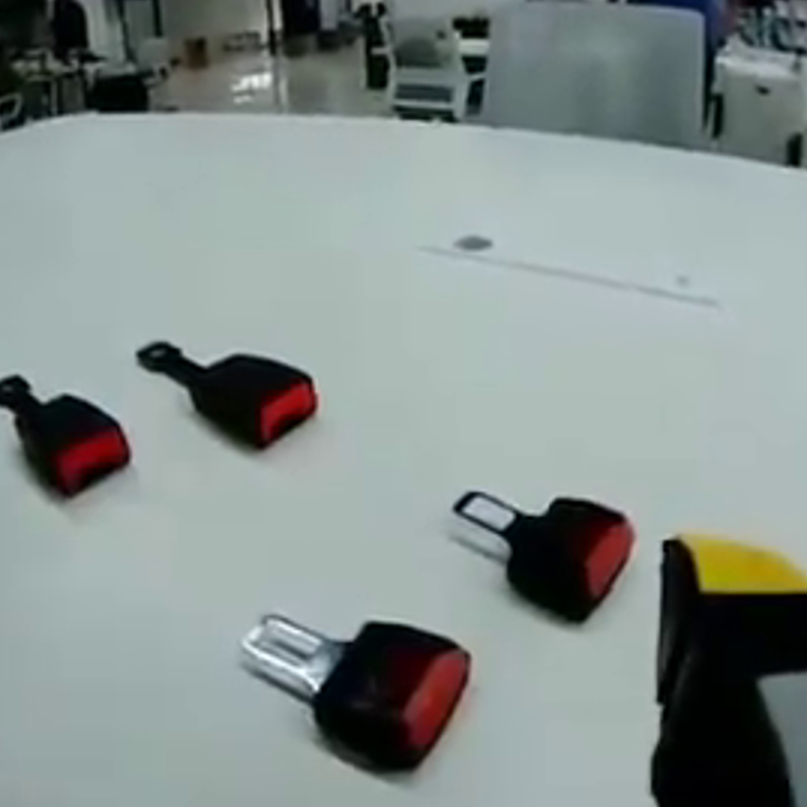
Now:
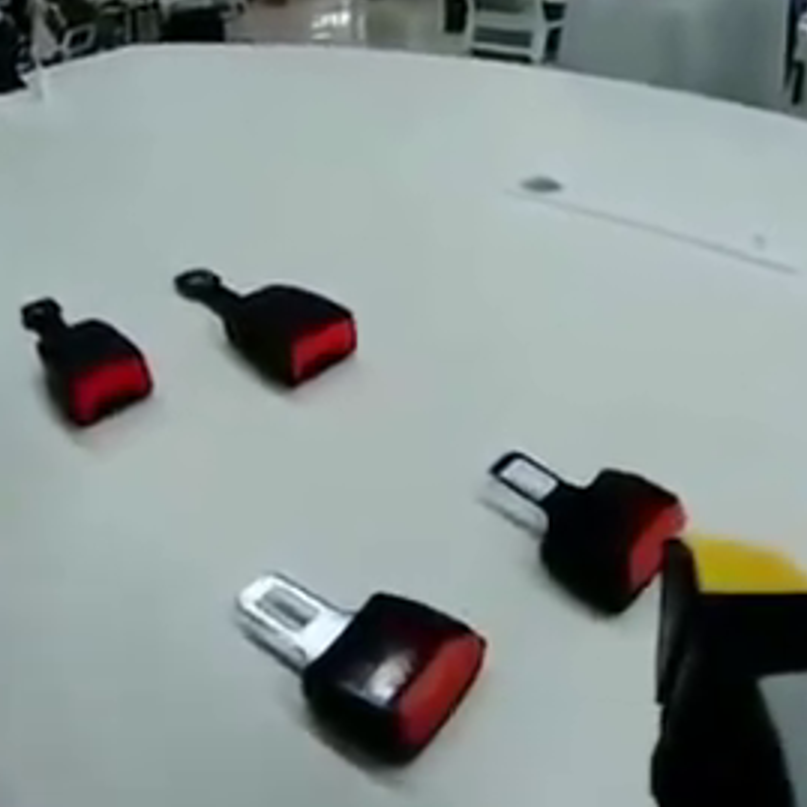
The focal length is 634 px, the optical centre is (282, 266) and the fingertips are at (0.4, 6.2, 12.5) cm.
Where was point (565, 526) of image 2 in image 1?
[526, 551]
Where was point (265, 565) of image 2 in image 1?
[263, 610]
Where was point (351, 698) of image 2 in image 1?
[359, 714]
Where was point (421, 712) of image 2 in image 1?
[422, 721]
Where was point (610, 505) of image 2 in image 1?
[565, 530]
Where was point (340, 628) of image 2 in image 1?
[338, 657]
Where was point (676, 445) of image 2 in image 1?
[619, 473]
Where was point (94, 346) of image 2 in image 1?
[71, 420]
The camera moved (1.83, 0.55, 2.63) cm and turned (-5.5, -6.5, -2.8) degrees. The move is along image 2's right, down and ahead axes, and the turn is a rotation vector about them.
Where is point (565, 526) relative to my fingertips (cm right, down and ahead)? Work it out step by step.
Same point in image 1: (526, 551)
Lens distortion: too large to triangulate
Depth by eye ≈ 21.0 cm
Right of the camera ≈ 10.8 cm
Down from the camera ≈ 9.9 cm
From the fingertips = (right, down, depth) − fingertips = (10.8, 9.9, 21.0) − (0.4, 6.2, 12.5) = (10.4, 3.7, 8.5) cm
Would closing now pinch that exact spot? no
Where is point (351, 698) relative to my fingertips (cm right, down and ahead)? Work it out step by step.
Same point in image 1: (359, 714)
Lens distortion: too large to triangulate
Depth by eye ≈ 15.9 cm
Right of the camera ≈ 2.1 cm
Down from the camera ≈ 13.1 cm
From the fingertips = (right, down, depth) − fingertips = (2.1, 13.1, 15.9) − (0.4, 6.2, 12.5) = (1.7, 6.9, 3.4) cm
Would closing now pinch that exact spot? no
